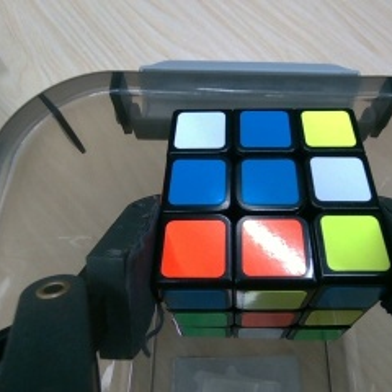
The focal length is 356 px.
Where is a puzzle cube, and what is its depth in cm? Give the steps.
Position in the image: (268, 192)
Edge pixels: (160, 220), (382, 225)
Size in the image = √((382 − 160)² + (225 − 220)²) = 222 px
Actual size ≈ 5.4 cm
Depth = focal length × actual size / size in the image = 356 × 5.4 / 222 = 8.7 cm
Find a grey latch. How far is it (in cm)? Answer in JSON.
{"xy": [249, 77], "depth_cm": 11.8}
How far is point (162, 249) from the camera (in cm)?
8.4
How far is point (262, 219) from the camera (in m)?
0.09
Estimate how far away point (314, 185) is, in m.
0.09
